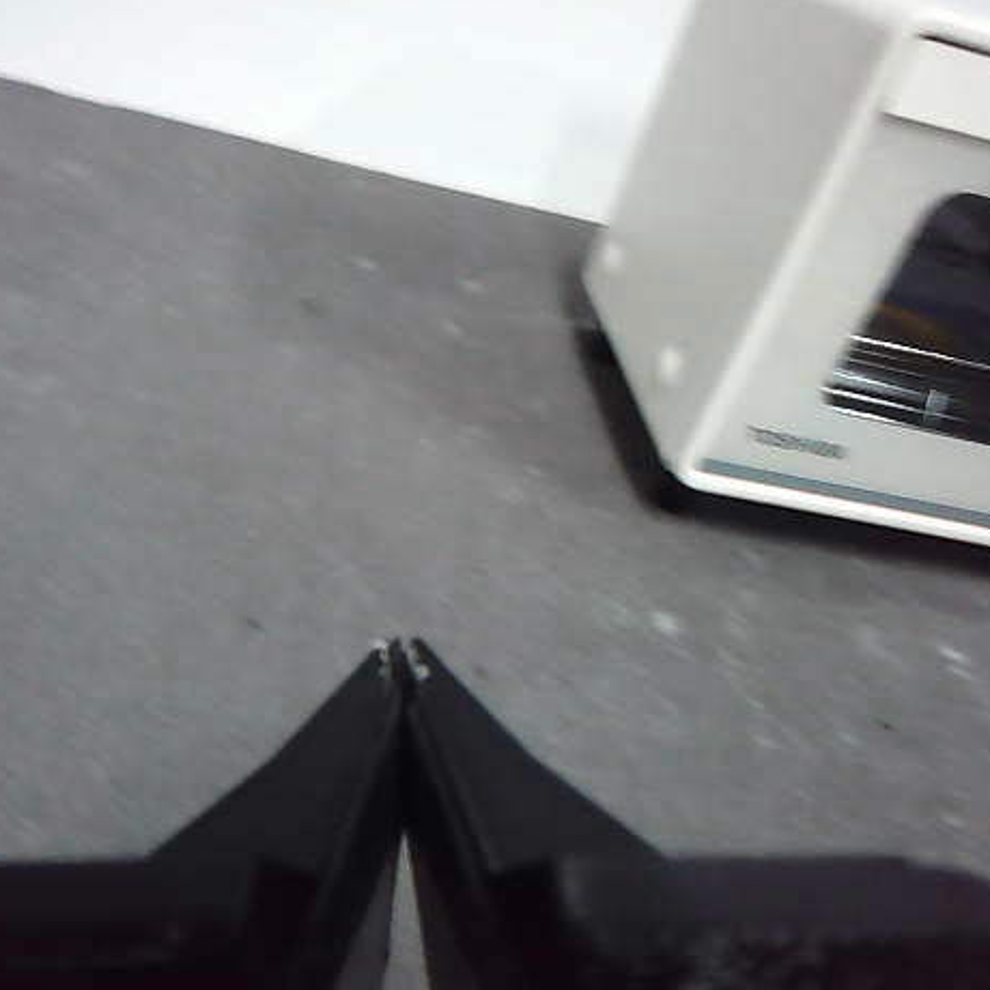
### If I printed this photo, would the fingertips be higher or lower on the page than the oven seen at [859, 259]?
The fingertips are lower in the photo.

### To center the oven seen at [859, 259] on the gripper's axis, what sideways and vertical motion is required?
Pointing the fingers straight at the oven seen at [859, 259] calls for a shift of 15.7 centimetres right and 2.2 centimetres up.

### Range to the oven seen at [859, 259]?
The range from the camera to the oven seen at [859, 259] is 34.0 centimetres.

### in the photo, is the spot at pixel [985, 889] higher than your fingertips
No.

